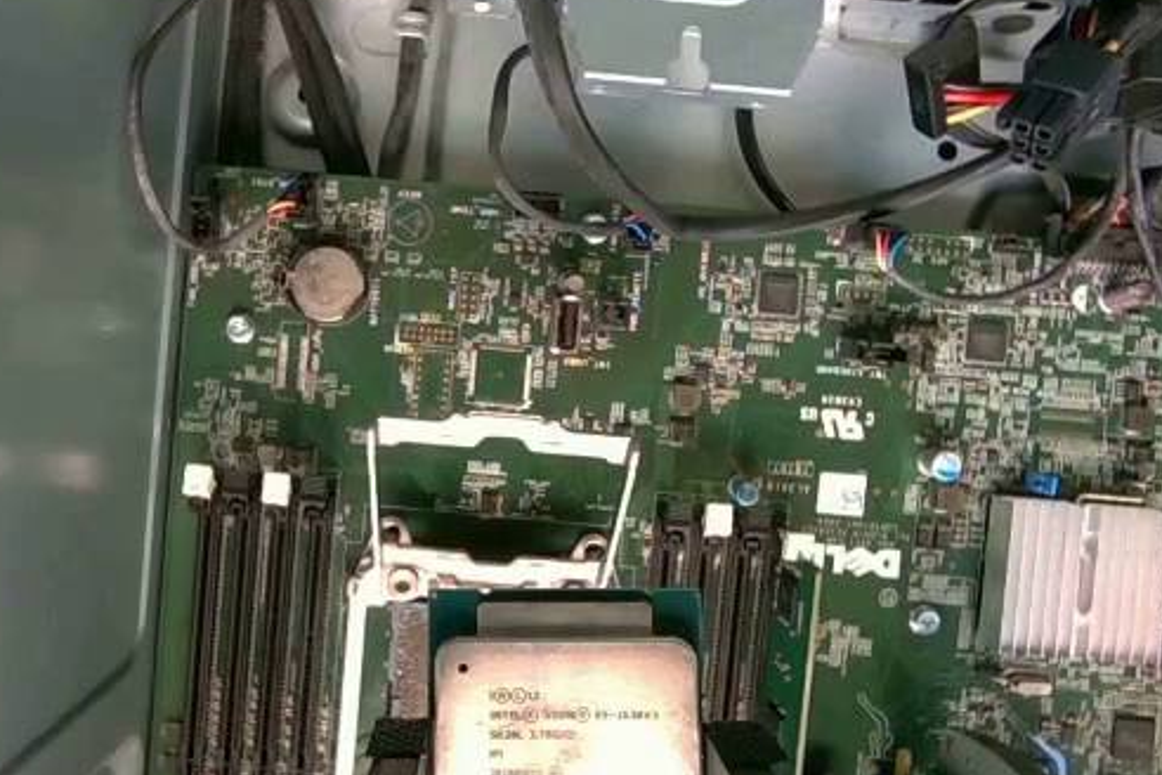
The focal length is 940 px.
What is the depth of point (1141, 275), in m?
0.250
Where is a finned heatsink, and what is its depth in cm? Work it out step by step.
Position in the image: (1078, 572)
Endpoints: (1071, 659), (1082, 503)
Size in pixels = sqrt((1082 - 1071)**2 + (659 - 503)**2) = 156 px
Physical size ~ 4.2 cm
Distance from the camera = focal length * physical size / size in pixels = 940 * 4.2 / 156 = 25.3 cm
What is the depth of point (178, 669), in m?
0.258
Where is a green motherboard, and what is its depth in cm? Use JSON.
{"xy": [638, 407], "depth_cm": 25.6}
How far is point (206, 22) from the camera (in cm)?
25.6
